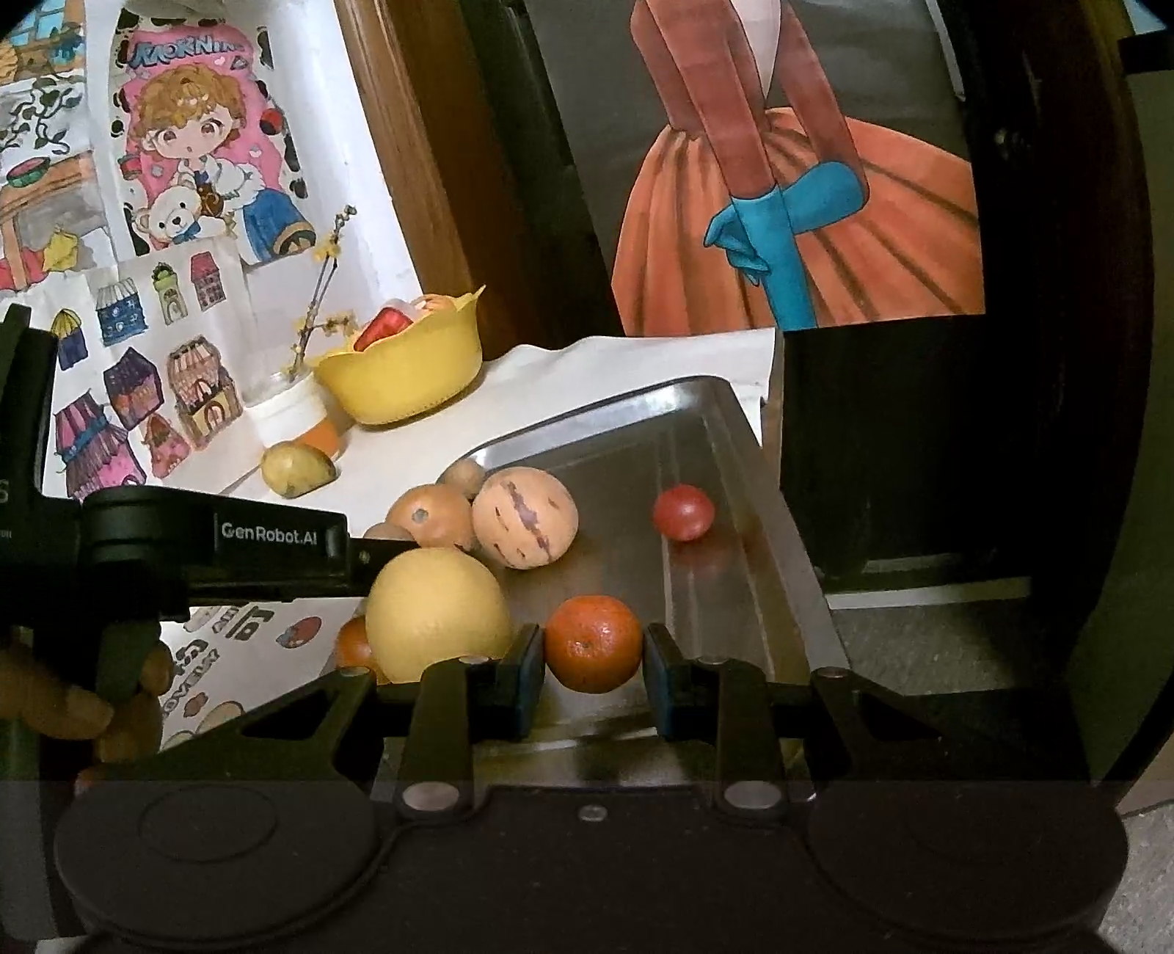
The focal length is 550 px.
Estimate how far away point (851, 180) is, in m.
0.61
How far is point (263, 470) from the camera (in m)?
0.44
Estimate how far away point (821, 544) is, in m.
0.97
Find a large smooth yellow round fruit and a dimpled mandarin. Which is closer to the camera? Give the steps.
Large smooth yellow round fruit: pixel (436, 613), depth ≈ 16.8 cm
Dimpled mandarin: pixel (593, 642), depth ≈ 12.4 cm
Depths: 12.4 < 16.8
Answer: dimpled mandarin
